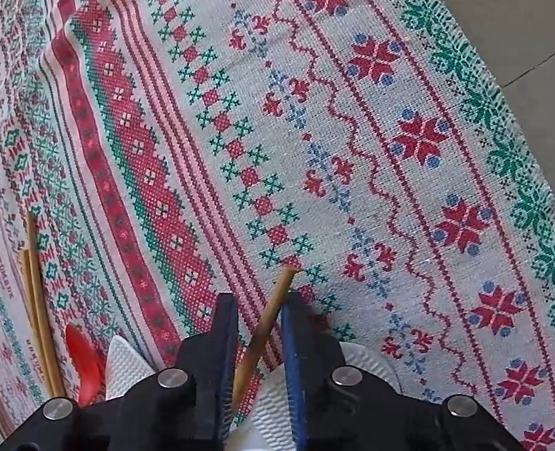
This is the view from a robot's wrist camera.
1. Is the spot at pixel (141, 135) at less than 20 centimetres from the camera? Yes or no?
Yes
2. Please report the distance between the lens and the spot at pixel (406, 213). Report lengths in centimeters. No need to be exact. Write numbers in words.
Eleven centimetres
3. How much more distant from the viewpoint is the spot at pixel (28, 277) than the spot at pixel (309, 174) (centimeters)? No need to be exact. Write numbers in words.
Seven centimetres
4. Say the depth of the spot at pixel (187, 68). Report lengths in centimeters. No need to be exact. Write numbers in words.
Fourteen centimetres
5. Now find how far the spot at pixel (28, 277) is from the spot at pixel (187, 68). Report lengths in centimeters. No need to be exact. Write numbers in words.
Sixteen centimetres
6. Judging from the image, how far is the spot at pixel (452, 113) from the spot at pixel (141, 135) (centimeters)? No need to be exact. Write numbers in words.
Twelve centimetres
